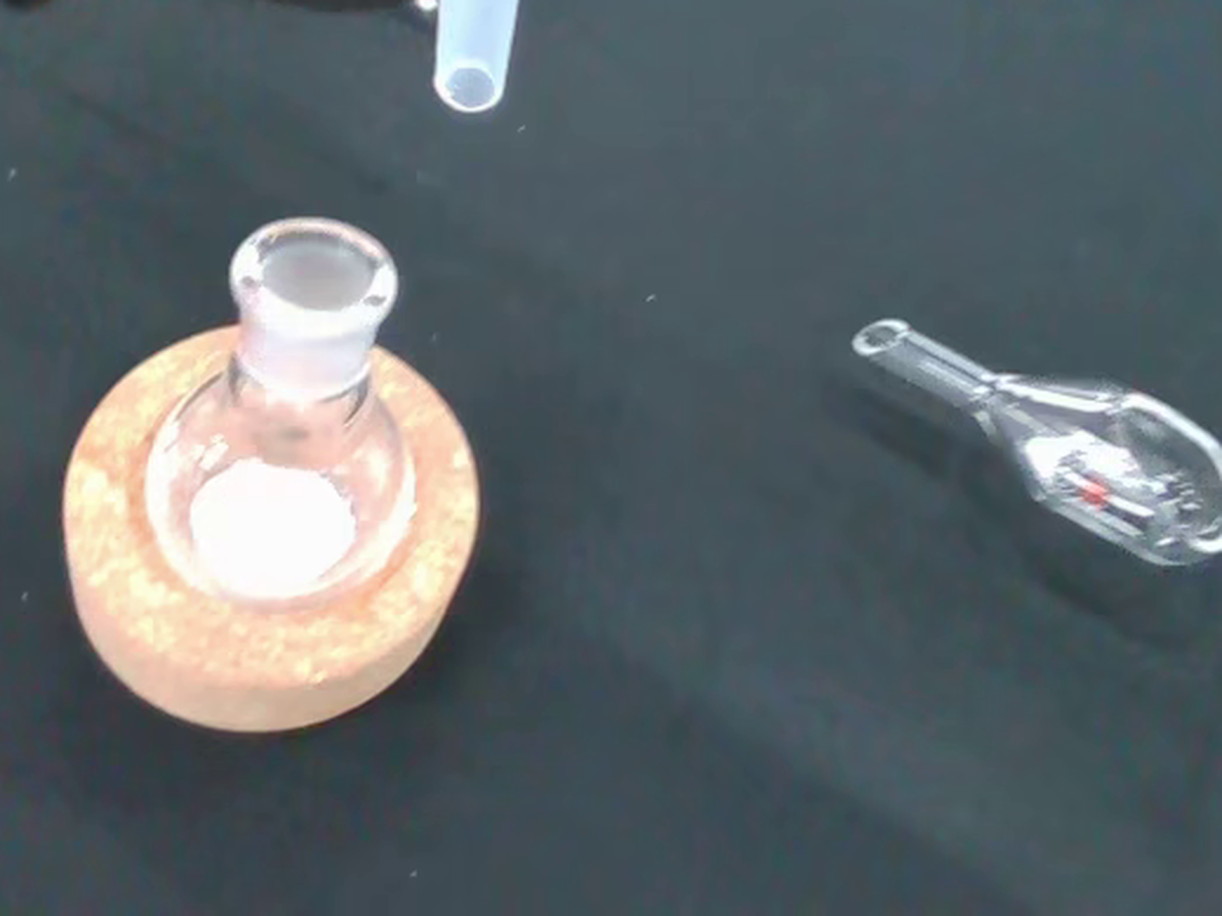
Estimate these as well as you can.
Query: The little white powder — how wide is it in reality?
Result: 3.0 centimetres
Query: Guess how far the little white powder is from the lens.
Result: 27.2 centimetres
